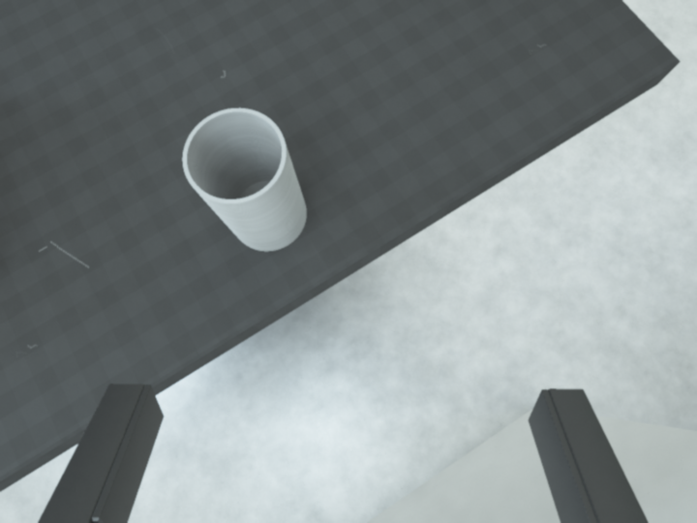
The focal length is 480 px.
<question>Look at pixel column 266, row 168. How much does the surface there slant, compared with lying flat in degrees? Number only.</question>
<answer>90</answer>
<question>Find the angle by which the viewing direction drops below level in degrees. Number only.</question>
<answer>76</answer>
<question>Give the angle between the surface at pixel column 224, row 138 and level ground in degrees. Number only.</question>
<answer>90</answer>
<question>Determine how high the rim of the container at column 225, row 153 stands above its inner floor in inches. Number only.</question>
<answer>3.2</answer>
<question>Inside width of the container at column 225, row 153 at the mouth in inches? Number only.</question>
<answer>1.8</answer>
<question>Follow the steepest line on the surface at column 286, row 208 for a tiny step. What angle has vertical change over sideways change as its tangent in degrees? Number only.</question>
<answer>90</answer>
